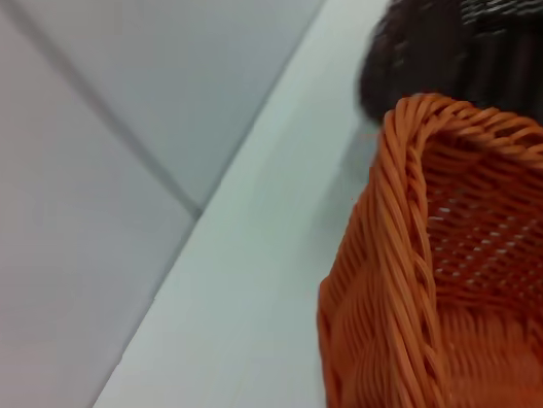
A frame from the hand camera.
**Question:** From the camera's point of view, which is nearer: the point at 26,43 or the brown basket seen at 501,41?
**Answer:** point at 26,43

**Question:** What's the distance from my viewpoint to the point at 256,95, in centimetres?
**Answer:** 57.5

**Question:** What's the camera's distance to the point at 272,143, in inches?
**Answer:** 21.7

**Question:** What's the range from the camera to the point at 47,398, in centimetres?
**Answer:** 45.1

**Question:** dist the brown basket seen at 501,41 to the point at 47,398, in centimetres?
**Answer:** 43.2

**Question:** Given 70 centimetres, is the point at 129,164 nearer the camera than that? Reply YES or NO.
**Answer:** YES

